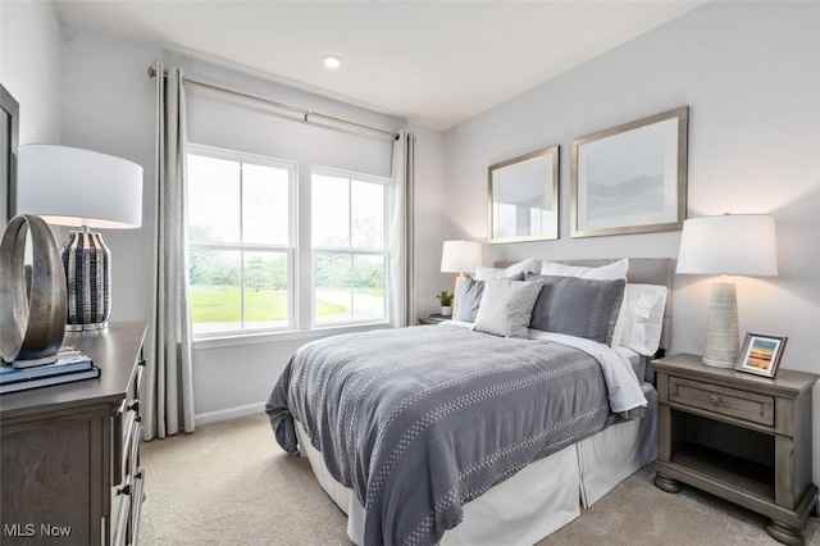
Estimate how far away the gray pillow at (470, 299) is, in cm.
301.4
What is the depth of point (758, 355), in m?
1.855
